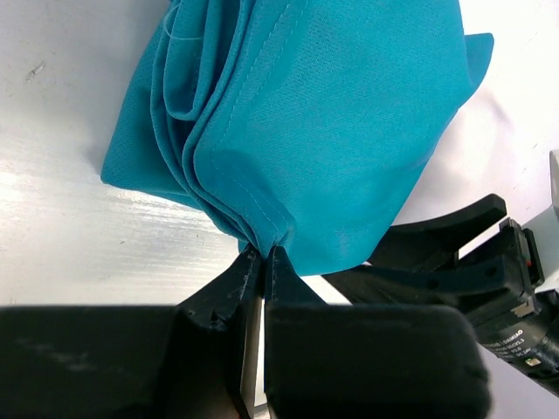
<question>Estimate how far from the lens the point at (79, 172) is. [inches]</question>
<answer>6.1 in</answer>
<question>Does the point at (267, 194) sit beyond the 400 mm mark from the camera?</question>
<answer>no</answer>
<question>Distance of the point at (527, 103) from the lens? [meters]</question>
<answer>0.376 m</answer>
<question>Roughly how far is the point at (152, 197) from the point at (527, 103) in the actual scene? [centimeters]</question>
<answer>41.0 cm</answer>
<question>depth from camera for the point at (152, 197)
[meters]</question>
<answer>0.182 m</answer>
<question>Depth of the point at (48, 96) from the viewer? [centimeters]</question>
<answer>13.3 cm</answer>
